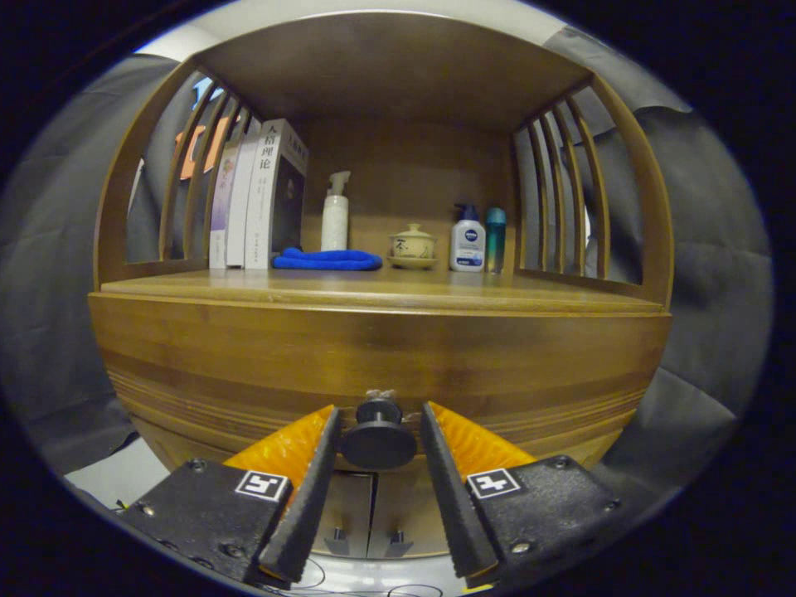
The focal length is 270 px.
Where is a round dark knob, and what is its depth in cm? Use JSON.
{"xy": [379, 446], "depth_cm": 11.4}
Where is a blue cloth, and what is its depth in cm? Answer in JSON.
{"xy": [294, 259], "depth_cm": 33.4}
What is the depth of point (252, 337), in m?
0.146
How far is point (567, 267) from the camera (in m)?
0.317
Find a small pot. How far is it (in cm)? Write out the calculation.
Position in the image: (412, 243)
Endpoints: (391, 240), (435, 240)
Size in the image = 435 - 391 = 44 px
Real size ~ 7.0 cm
Depth = focal length * real size / size in the image = 270 * 7.0 / 44 = 43.0 cm
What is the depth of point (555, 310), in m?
0.147
